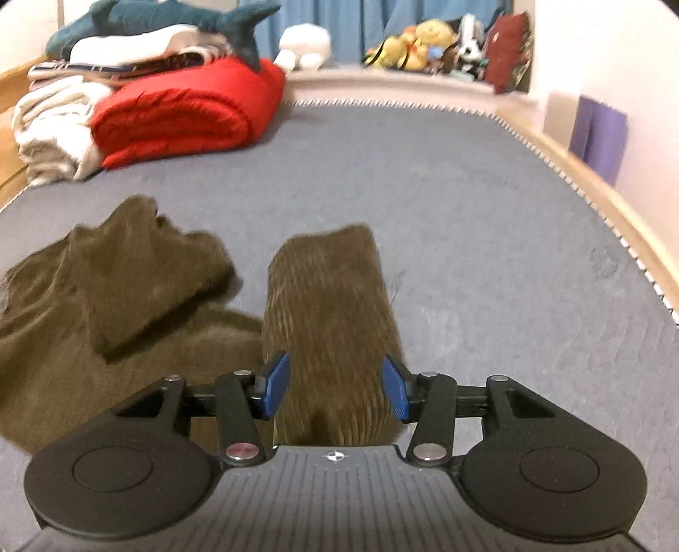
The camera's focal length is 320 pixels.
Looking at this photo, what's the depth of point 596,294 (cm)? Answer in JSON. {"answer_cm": 37.0}
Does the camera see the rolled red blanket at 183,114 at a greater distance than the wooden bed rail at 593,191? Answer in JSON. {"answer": true}
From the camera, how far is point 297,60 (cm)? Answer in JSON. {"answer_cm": 110.3}
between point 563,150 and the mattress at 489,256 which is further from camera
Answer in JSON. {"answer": "point 563,150"}
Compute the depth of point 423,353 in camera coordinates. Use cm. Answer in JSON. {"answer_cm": 33.0}
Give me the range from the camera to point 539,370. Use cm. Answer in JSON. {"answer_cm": 29.9}
